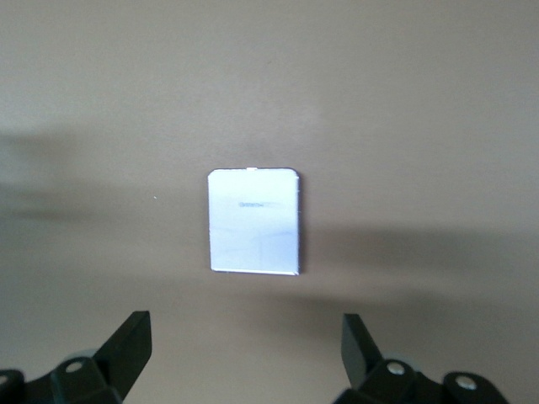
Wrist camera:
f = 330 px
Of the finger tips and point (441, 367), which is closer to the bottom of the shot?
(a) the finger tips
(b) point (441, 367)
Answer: (b)
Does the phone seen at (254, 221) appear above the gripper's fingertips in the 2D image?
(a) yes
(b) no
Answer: (a)
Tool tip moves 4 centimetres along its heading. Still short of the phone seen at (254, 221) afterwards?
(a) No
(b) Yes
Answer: (b)
